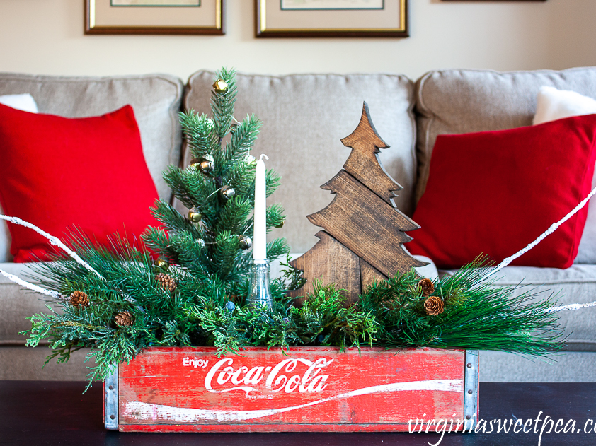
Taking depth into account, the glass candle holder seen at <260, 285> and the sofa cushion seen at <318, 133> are 114.6 cm apart.
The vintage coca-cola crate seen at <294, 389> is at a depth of 78.2 cm.
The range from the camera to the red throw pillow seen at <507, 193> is 155.5 cm.
